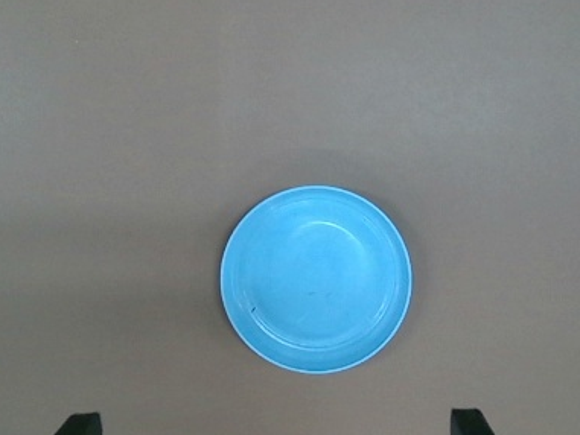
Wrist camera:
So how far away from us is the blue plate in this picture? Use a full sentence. The blue plate is at a depth of 62.4 centimetres.
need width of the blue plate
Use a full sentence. The blue plate has a width of 19.7 centimetres.
